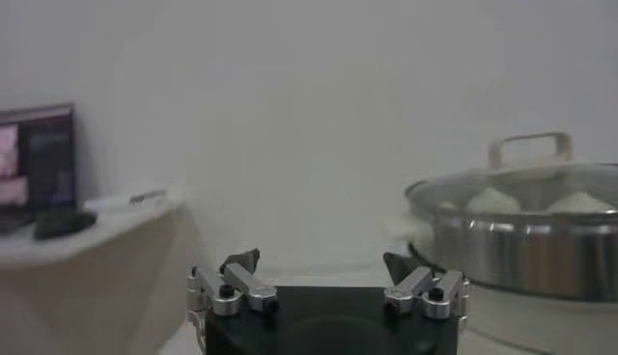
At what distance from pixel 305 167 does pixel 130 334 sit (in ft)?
2.054

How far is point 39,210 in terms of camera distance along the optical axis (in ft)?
2.390

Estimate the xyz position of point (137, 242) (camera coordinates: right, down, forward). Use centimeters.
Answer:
(-42.8, 15.8, 78.1)

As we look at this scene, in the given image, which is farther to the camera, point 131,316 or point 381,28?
point 131,316

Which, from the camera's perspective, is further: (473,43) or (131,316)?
(131,316)

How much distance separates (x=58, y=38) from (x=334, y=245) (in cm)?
81.8

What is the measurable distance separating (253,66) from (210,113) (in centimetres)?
14.7

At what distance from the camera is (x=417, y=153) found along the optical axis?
0.699 metres

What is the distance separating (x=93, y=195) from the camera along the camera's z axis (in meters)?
0.778

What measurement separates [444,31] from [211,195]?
624mm

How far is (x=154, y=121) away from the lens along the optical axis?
0.746 meters

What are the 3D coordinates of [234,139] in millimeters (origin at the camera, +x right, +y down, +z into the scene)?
(-176, -91, 733)

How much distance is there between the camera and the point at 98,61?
2.441 feet

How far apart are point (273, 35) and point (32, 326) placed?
96.1 cm

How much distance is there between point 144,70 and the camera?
73.6 cm

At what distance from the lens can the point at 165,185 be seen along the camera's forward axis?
2.495 feet

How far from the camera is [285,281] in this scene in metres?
0.716

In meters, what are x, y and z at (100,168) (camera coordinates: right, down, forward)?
(-0.514, -0.026, 0.771)

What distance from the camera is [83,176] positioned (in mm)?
777

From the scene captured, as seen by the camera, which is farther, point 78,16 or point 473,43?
point 78,16

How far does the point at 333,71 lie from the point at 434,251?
476mm
